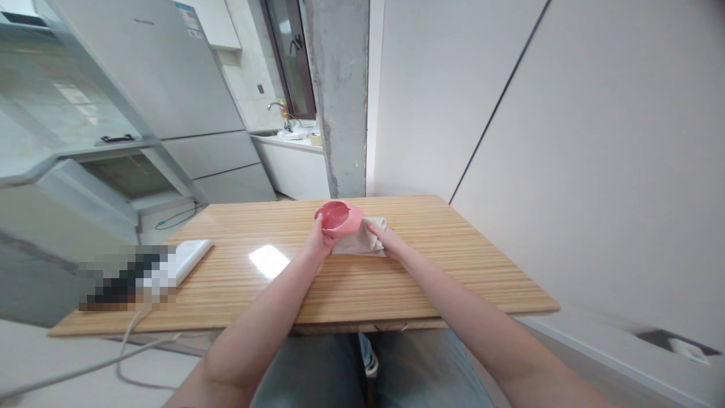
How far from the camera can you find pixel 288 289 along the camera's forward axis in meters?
0.284

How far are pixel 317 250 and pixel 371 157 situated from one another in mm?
576

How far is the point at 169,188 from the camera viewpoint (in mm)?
2156

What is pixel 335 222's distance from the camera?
453mm

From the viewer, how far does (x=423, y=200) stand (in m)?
0.671

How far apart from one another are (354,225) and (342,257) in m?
0.115

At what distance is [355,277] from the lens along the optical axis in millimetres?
377

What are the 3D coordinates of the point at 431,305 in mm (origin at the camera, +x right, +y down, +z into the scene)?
(118, 234, 327)

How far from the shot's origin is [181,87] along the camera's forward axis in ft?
3.031

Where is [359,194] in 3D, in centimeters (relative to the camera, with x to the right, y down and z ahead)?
(-2.1, -6.6, 90.9)

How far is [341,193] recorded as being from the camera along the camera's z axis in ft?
3.307

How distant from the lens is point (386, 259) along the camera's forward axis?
1.385 feet

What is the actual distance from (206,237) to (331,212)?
0.361 metres

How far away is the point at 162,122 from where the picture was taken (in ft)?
3.066

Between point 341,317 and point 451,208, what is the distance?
0.514 meters

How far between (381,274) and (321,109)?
814mm

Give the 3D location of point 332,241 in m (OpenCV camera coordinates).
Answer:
(-0.072, 0.118, 0.420)
